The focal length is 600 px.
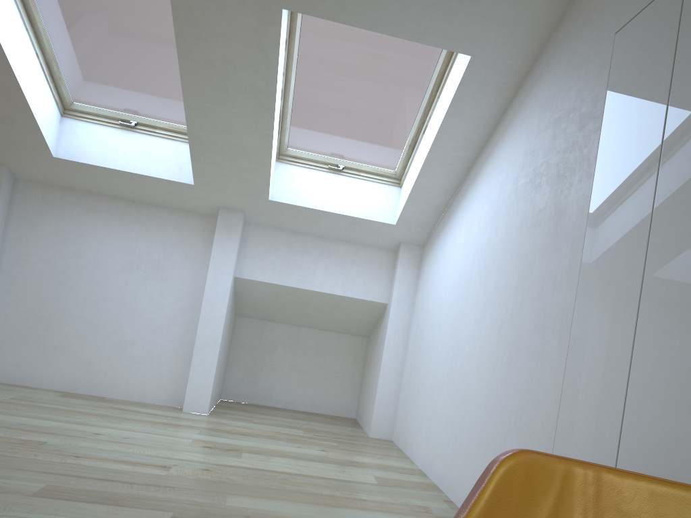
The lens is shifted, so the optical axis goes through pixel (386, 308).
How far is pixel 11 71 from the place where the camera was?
3.78m

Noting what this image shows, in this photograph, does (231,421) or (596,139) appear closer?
(596,139)

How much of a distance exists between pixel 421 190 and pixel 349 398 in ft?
8.25

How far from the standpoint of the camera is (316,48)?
3880 mm

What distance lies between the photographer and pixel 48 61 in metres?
4.15

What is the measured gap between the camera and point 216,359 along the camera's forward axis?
495 cm

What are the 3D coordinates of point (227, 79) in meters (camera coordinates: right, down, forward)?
(-0.98, -1.40, 3.67)

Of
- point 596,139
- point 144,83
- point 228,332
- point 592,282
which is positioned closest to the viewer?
point 592,282

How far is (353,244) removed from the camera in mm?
5332

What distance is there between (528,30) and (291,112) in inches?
76.5

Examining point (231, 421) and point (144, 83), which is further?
point (231, 421)

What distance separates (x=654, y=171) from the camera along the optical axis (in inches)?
79.2

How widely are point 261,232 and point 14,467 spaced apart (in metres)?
2.90

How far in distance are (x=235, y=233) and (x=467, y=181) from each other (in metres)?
2.01

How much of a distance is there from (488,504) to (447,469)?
288cm

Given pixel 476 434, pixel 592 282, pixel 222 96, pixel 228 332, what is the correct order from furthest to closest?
pixel 228 332
pixel 222 96
pixel 476 434
pixel 592 282

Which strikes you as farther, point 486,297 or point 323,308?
point 323,308

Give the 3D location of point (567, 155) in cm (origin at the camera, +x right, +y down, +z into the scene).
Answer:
(82, -70, 272)

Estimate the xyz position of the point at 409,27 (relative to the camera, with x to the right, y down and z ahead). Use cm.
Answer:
(12, -150, 320)

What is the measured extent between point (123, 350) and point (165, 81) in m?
2.19

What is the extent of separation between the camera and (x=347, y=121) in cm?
448

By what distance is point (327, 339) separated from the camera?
6114 millimetres

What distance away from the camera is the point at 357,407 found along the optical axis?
6147 millimetres
